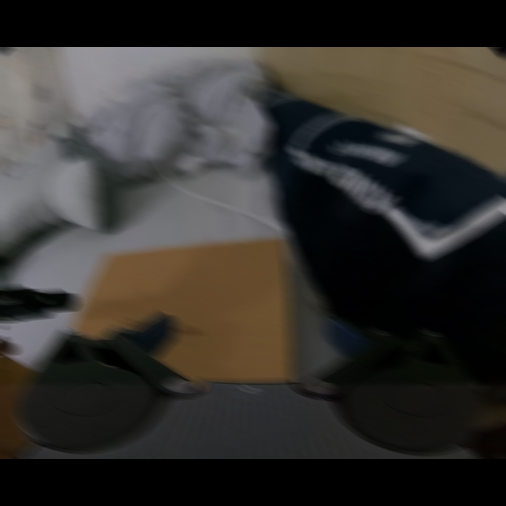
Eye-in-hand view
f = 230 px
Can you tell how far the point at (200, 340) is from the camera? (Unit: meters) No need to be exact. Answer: 0.20 m
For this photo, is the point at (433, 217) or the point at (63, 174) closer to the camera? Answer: The point at (433, 217)
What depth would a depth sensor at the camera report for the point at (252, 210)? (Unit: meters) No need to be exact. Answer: 0.44 m
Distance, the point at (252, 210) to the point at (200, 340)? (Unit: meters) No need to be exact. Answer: 0.29 m
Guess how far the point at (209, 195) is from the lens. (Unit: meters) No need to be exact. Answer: 0.51 m
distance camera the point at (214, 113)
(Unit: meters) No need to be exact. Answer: 0.69 m
